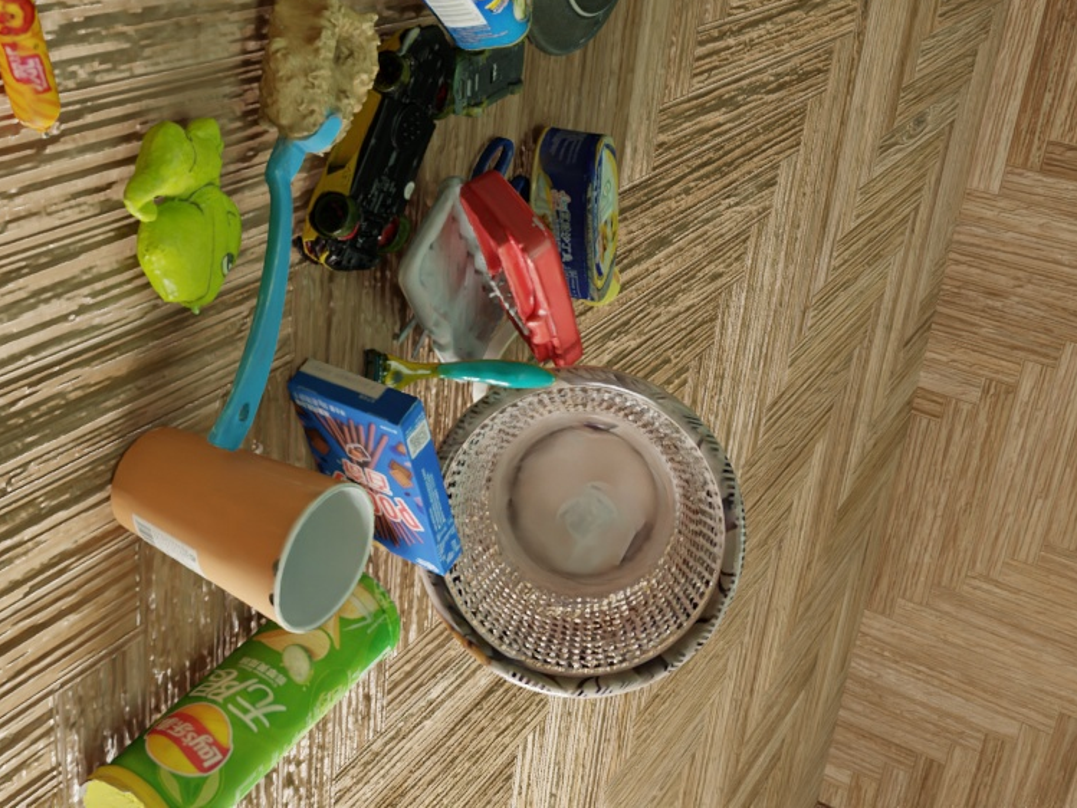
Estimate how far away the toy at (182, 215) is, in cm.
65.1
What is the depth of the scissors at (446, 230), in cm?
93.3
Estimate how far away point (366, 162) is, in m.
0.752
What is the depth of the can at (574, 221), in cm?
100.5
